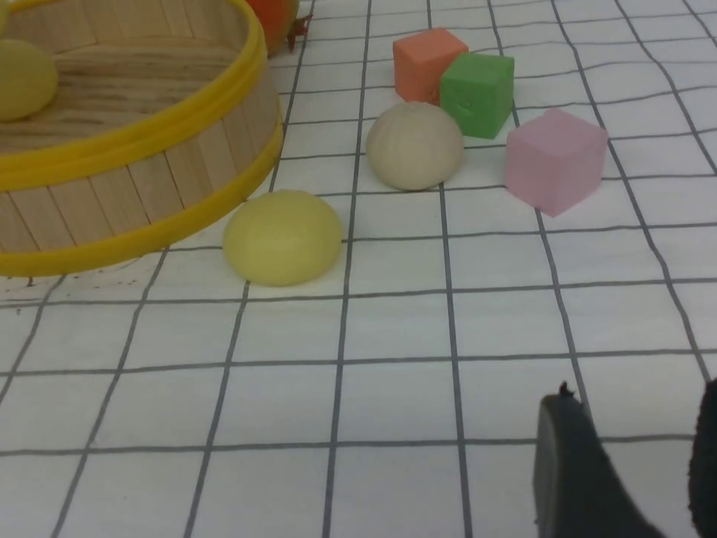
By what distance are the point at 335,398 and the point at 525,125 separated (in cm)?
17.5

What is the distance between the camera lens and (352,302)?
317 millimetres

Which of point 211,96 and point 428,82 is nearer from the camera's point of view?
point 211,96

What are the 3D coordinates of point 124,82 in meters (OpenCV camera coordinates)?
(-0.148, -0.118, 0.437)

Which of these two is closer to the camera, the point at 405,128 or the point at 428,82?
the point at 405,128

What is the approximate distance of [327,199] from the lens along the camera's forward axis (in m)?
0.380

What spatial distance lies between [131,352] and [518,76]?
0.308 m

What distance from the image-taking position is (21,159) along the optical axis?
0.313 metres

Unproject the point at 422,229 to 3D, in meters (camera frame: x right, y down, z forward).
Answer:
(0.033, -0.021, 0.351)

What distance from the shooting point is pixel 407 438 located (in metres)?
0.255

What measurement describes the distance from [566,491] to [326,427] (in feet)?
0.609

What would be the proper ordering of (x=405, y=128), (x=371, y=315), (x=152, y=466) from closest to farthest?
1. (x=152, y=466)
2. (x=371, y=315)
3. (x=405, y=128)

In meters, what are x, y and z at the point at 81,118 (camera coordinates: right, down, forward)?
(-0.167, -0.091, 0.416)

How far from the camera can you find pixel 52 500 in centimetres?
26.3

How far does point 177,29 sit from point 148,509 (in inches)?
13.31

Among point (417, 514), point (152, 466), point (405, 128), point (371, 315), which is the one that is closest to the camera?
point (417, 514)

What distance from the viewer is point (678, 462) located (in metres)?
0.235

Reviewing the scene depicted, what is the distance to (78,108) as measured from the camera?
42.3cm

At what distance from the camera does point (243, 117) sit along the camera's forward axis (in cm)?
36.7

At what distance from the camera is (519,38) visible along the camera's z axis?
0.503 meters

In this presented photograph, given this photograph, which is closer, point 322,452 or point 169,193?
point 322,452

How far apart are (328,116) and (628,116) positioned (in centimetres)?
18.6

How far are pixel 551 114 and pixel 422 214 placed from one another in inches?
3.29
